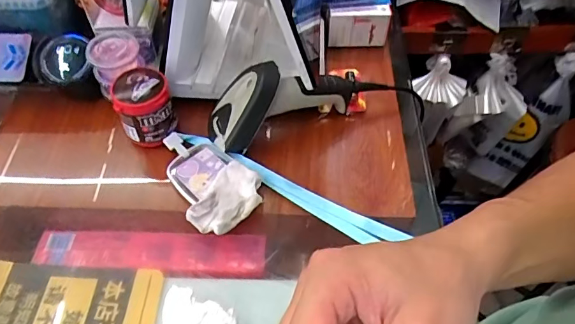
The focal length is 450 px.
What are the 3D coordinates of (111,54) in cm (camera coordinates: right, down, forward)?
(-20.8, -12.7, 53.2)

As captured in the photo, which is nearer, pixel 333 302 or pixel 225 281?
pixel 333 302

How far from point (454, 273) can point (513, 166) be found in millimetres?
1171

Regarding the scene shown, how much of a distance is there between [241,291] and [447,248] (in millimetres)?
283

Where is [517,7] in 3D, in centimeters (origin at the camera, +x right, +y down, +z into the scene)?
(51.3, -34.4, 100.6)

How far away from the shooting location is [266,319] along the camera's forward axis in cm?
43.4

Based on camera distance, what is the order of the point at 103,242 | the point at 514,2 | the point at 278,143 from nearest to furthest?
the point at 103,242
the point at 278,143
the point at 514,2

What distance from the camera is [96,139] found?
1.851 feet

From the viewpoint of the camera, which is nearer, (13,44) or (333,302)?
(333,302)

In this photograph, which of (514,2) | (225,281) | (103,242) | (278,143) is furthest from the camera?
(514,2)

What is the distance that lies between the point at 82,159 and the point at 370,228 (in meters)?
0.362

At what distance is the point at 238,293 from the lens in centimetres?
46.3

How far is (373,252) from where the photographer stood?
0.724 feet

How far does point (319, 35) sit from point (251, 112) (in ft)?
0.670

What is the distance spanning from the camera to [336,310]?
0.674 ft

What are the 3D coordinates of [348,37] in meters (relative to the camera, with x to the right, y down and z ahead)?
(0.092, -0.187, 0.680)

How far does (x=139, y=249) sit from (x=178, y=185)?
0.091m

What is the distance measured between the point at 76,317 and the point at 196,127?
282 millimetres

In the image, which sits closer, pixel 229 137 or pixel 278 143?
pixel 229 137

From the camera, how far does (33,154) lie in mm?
557

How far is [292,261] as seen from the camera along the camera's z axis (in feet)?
1.682

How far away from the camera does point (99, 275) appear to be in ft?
1.632

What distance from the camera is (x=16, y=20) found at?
0.577 meters
